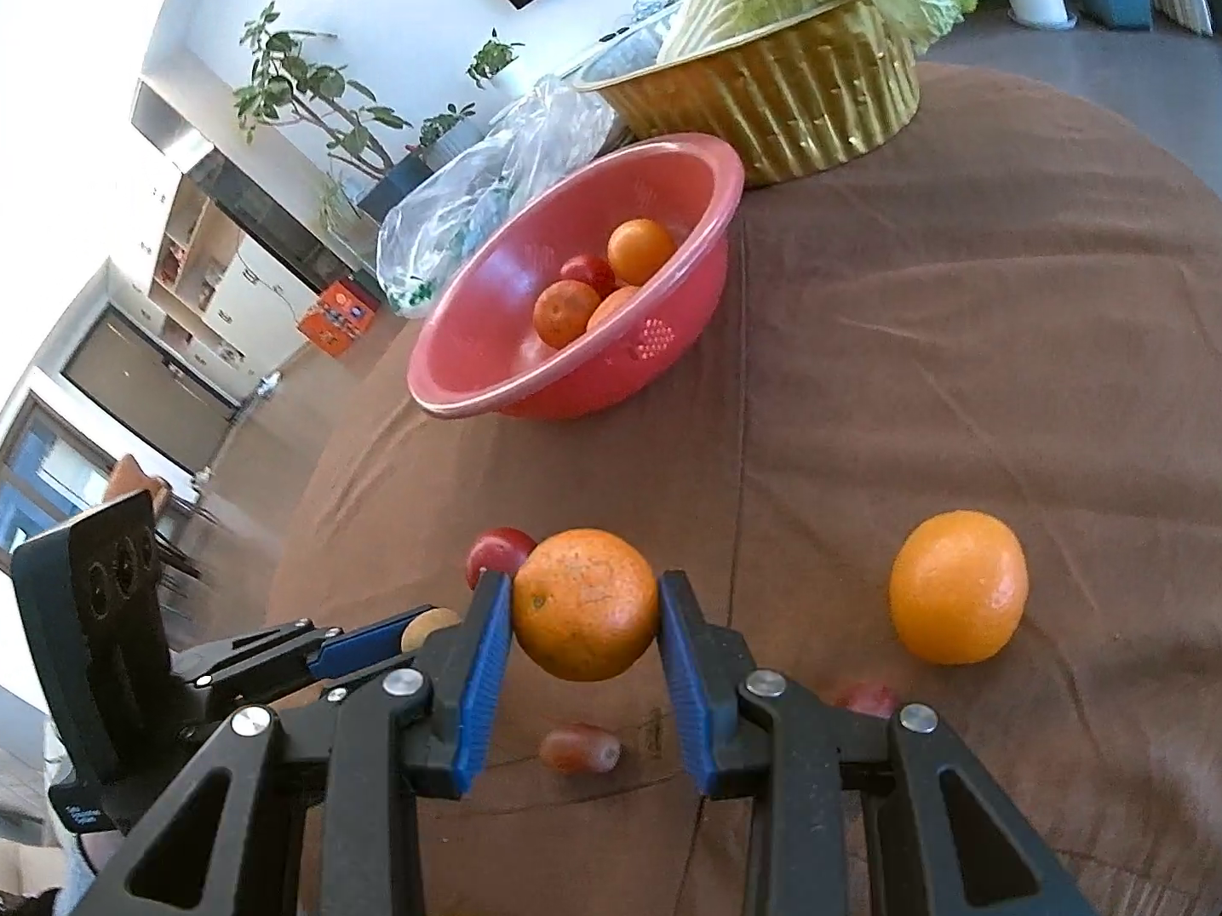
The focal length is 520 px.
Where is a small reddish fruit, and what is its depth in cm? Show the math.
Position in the image: (501, 552)
Endpoints: (466, 565), (534, 540)
Span in pixels = sqrt((534 - 466)**2 + (565 - 540)**2) = 72 px
Physical span ~ 2.9 cm
Depth = focal length * physical span / span in pixels = 520 * 2.9 / 72 = 20.9 cm
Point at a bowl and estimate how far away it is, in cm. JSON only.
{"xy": [478, 359], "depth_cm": 28.5}
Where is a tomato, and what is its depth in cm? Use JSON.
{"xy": [587, 267], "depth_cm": 28.1}
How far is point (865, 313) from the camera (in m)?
0.176
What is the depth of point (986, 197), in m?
0.161
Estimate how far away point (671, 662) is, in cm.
9.8
